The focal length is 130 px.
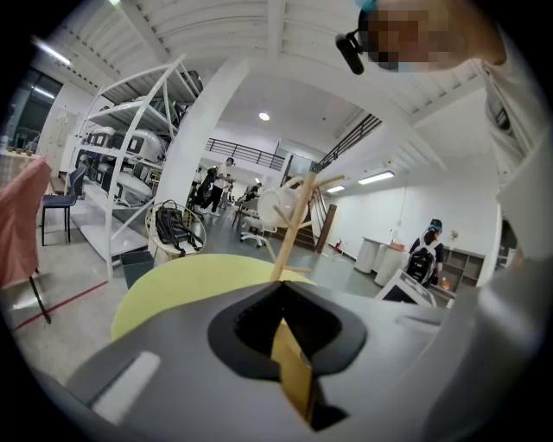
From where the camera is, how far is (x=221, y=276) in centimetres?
34.2

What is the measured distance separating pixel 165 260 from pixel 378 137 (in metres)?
3.49

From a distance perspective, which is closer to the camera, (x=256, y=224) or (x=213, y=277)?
(x=213, y=277)

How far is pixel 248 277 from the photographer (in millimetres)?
392

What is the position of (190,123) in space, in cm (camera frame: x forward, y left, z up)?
(95.6, 85.7, 95.2)

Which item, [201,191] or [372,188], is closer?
[201,191]

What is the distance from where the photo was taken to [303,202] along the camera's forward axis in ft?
0.89

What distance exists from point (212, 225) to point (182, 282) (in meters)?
2.40

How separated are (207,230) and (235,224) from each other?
3.503ft

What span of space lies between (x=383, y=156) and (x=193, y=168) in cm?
339.2

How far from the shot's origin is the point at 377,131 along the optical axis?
6.037 feet

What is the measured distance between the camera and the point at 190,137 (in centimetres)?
99.7

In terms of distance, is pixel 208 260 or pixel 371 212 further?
pixel 371 212

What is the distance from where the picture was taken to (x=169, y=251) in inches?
29.19

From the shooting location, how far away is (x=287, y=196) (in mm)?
281

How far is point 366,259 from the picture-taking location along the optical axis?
2.47 m

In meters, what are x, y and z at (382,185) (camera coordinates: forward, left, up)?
(2.987, -2.887, 0.968)
